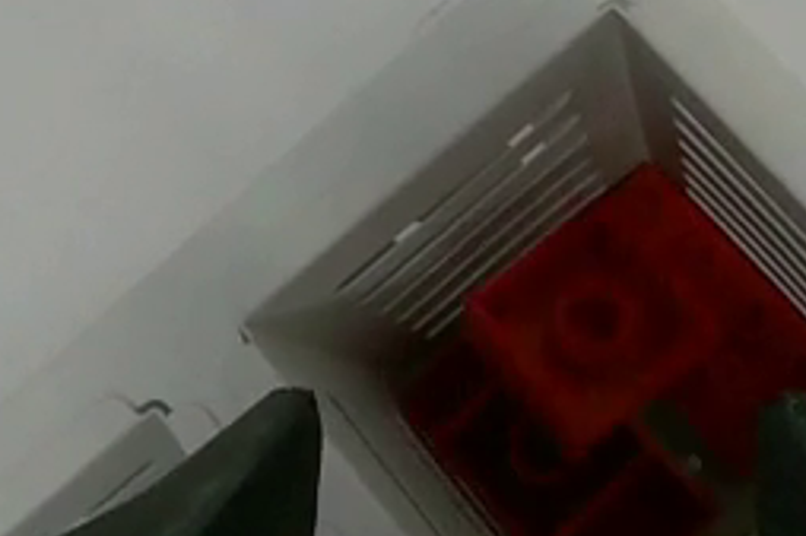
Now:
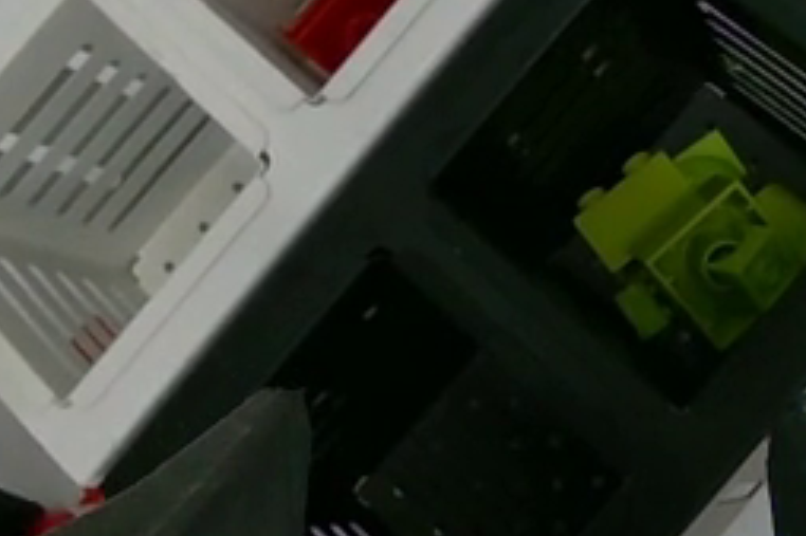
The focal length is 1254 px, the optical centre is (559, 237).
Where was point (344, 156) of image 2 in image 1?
out of view
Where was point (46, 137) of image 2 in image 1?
out of view
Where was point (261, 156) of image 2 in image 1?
out of view
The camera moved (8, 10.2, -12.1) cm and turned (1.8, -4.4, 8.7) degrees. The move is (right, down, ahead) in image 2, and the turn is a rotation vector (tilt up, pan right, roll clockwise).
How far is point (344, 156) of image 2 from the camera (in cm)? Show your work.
Match in image 1: out of view, so can't triangulate
Depth by eye ≈ 28.4 cm
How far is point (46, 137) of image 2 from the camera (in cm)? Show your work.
Match in image 1: out of view, so can't triangulate
Depth by eye ≈ 34.0 cm
